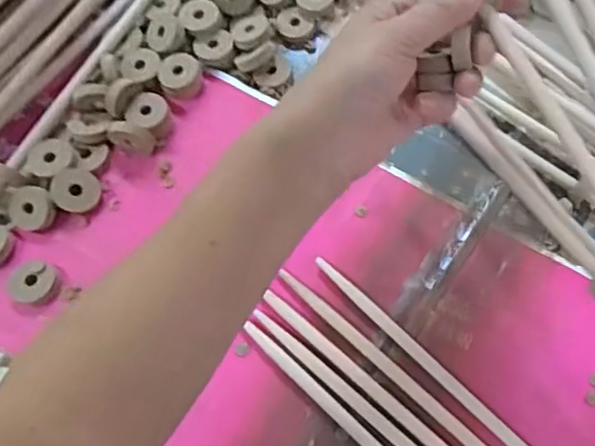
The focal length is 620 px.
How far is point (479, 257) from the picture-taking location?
48.9 centimetres

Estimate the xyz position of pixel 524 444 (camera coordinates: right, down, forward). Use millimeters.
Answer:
(165, 164, 425)

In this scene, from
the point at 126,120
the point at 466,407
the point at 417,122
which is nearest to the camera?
the point at 417,122

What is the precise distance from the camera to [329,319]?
0.486m

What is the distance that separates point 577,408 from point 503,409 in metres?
0.056

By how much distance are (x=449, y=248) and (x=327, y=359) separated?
5.15 inches

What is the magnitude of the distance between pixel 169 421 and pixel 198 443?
14.3 cm

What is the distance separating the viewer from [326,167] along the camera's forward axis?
33.0cm

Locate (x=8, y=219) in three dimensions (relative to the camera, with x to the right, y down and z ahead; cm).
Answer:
(-22.1, -0.1, 57.5)

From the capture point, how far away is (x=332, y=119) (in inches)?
12.57

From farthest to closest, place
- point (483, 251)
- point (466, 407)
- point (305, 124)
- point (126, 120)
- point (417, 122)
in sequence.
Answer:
point (126, 120), point (483, 251), point (466, 407), point (417, 122), point (305, 124)

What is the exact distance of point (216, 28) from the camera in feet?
1.962

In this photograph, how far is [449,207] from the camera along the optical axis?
51.1 cm

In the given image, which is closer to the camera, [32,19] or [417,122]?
[417,122]

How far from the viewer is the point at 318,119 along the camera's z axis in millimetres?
317

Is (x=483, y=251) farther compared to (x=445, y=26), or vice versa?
(x=483, y=251)

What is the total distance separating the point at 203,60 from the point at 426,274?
27.7 centimetres

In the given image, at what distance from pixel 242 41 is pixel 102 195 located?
0.178 m

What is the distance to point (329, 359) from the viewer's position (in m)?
0.476

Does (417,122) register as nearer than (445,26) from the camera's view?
No

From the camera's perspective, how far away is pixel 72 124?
0.590 meters

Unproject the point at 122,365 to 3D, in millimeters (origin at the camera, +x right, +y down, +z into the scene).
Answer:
(-77, 67, 317)

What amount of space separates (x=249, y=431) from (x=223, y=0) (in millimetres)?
384
